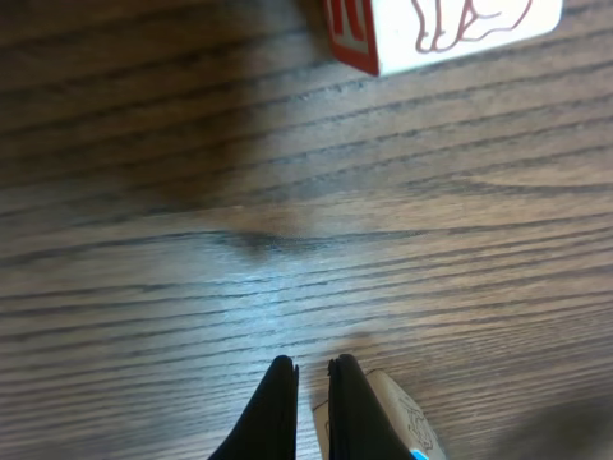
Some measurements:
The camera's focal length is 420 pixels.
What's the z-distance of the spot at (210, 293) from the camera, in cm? 11.3 cm
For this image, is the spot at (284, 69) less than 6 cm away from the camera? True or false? false
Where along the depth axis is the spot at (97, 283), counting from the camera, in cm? 10.5 cm
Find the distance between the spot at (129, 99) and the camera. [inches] 3.4 in
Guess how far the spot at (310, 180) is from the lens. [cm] 10.3 cm
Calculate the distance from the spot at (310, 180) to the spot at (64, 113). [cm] 5.6 cm
